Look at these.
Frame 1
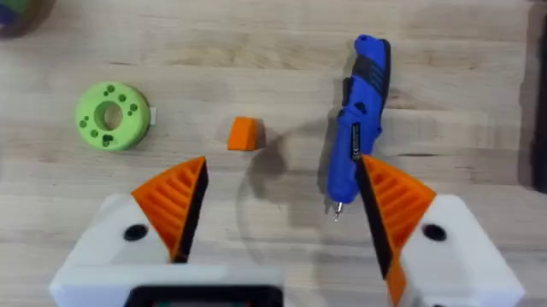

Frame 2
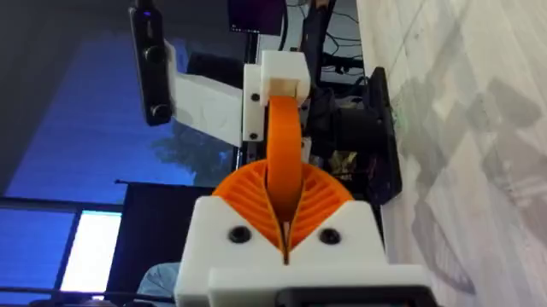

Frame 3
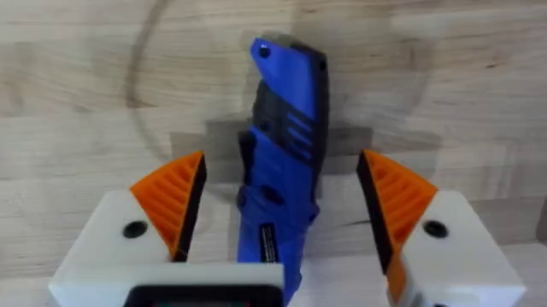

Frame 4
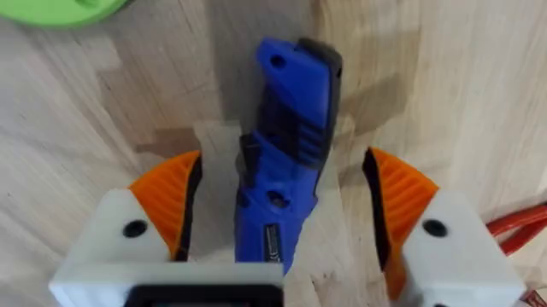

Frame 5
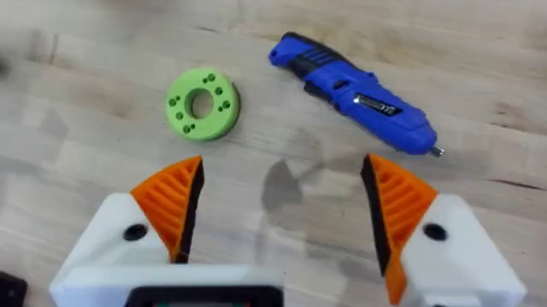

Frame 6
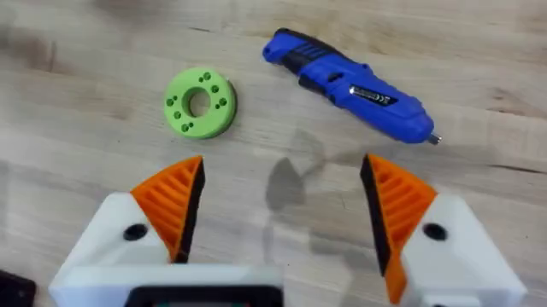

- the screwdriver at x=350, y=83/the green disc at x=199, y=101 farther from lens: The green disc.
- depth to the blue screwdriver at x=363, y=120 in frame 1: 36.5 cm.
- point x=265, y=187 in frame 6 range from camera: 38.4 cm.
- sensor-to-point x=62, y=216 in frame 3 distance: 23.9 cm.
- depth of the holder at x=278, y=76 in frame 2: 21.4 cm.
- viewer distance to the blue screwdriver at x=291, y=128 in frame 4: 16.3 cm.
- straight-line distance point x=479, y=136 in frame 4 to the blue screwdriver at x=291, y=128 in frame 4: 16.9 cm.
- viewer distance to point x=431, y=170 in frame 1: 40.3 cm.
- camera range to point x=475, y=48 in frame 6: 35.2 cm.
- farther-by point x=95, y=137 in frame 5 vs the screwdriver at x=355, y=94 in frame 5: 9.0 cm.
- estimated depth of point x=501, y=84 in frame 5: 34.8 cm.
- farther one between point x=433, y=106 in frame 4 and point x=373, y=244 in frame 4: Point x=373, y=244 in frame 4.
